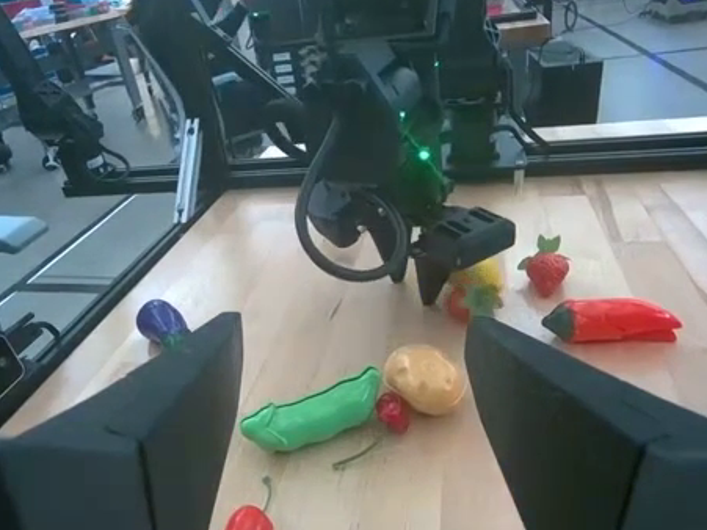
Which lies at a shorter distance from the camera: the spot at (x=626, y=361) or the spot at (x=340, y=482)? The spot at (x=340, y=482).
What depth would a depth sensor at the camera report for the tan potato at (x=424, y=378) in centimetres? 32.5 cm.
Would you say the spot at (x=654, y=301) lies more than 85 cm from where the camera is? No.
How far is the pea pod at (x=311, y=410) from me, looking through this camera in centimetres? 31.8 cm.
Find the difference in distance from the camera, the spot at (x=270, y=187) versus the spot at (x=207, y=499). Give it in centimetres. 65.0 cm.
